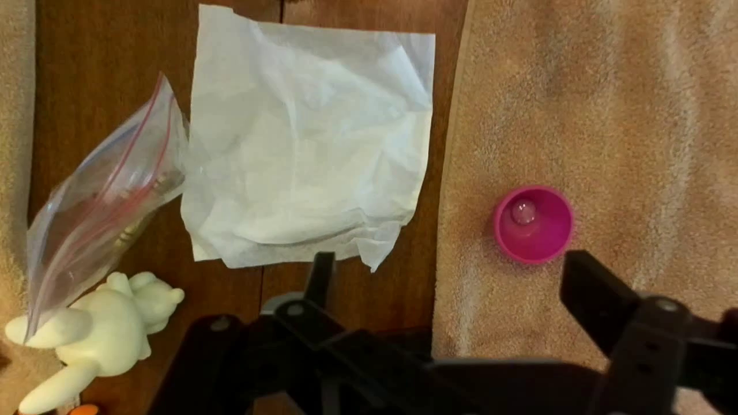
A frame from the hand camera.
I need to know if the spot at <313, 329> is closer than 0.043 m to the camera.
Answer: No
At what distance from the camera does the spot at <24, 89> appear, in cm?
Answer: 33.0 cm
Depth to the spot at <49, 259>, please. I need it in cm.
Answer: 24.7 cm
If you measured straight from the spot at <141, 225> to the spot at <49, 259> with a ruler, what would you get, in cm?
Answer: 9.8 cm
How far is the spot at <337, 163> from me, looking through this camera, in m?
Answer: 0.326 m
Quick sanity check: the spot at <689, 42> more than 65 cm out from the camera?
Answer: No
